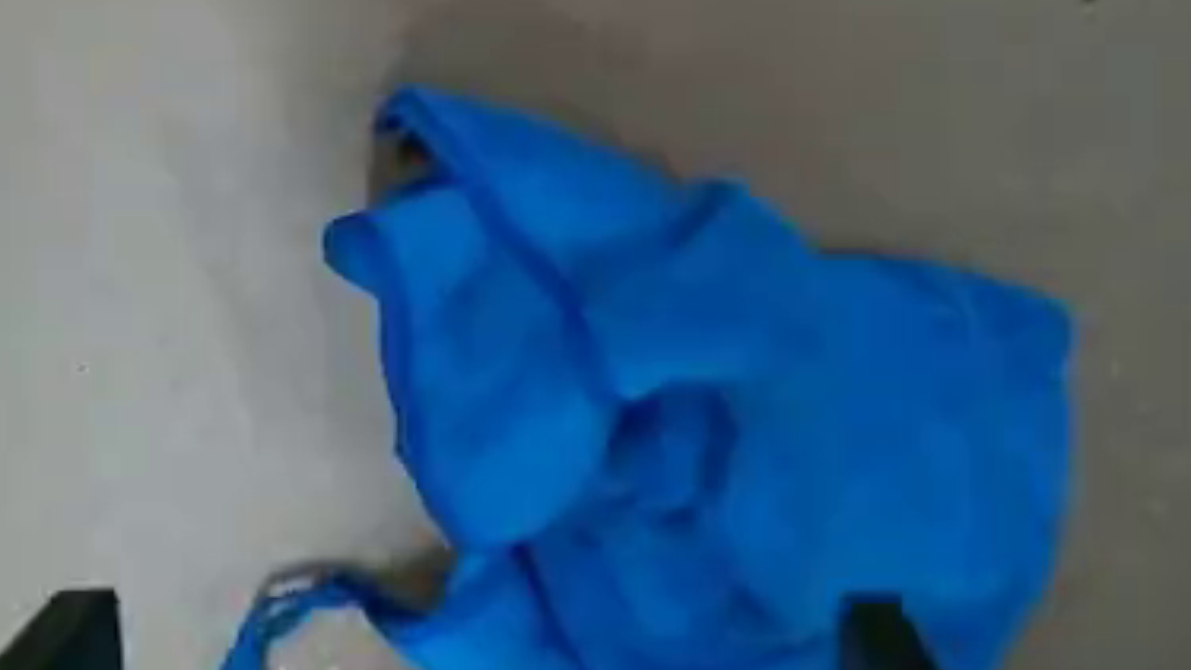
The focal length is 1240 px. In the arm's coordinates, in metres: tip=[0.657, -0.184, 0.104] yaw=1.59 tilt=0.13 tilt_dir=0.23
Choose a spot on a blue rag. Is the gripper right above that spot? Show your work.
Blue rag: at (690, 427)
Spot straight below the gripper: (501, 387)
Gap right in the image ≈ 0.037 m
Gap up in the image ≈ -0.015 m
Image right, in the arm's axes = (cos(yaw), sin(yaw)) = (cos(1.59), sin(1.59)) = (-0.019, 1.000)
Image up, in the arm's axes = (-sin(yaw), cos(yaw)) = (-1.000, -0.019)
Move = gap right × image right + gap up × image up = 0.037 × (-0.019, 1.000) + (-0.015) × (-1.000, -0.019) = (0.014, 0.037) m
Target = tip + move = (0.657, -0.184) + (0.014, 0.037) = (0.671, -0.147) m
Distance to move = √(0.014² + 0.037²) = 0.040 m
Lined up (within 0.02 m)? 0.040 ≥ 0.02, so no
